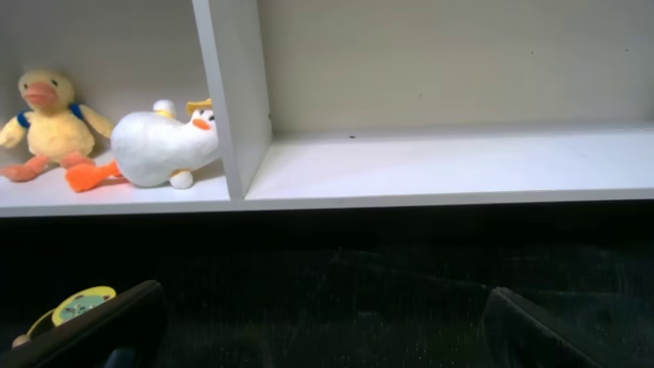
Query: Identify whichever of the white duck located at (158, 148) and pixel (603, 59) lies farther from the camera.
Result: Pixel (603, 59)
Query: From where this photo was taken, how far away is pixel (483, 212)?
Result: 43.8 centimeters
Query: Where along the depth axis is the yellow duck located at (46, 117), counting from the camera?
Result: 38.2 centimeters
